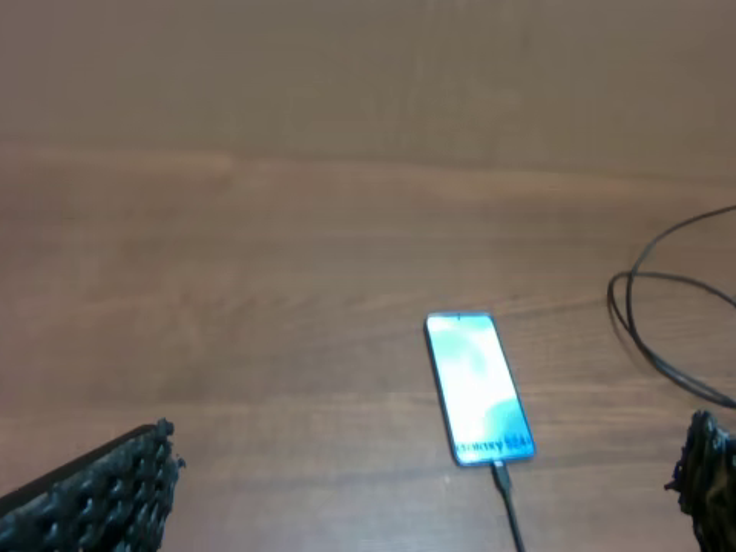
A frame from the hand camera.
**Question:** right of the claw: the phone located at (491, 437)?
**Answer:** Yes

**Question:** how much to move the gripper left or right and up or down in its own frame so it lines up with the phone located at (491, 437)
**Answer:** 0.070 m right, 0.251 m down

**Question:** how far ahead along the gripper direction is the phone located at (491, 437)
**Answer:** 0.264 m

